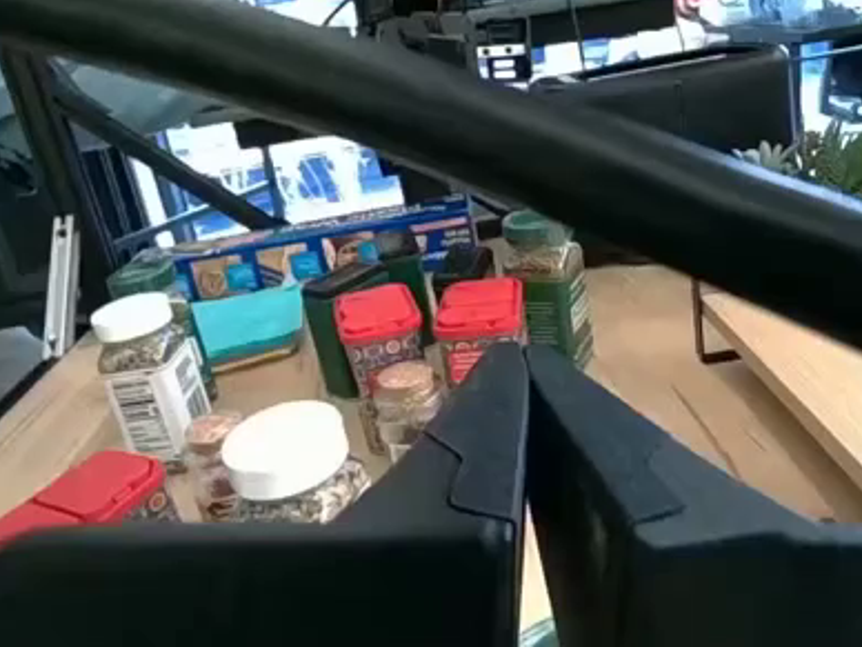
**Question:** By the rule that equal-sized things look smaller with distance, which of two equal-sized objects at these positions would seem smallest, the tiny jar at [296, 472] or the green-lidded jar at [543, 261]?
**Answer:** the green-lidded jar

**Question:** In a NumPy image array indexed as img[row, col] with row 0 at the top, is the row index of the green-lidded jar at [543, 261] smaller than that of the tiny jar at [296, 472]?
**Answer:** yes

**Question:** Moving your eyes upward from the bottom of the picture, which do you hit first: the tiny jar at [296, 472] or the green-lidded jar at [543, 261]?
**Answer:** the tiny jar

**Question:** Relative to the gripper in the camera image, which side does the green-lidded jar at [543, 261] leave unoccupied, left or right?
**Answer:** left

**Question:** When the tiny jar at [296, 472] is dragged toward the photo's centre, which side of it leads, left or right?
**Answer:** right

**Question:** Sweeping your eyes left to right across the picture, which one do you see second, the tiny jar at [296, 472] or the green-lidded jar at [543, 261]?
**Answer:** the green-lidded jar

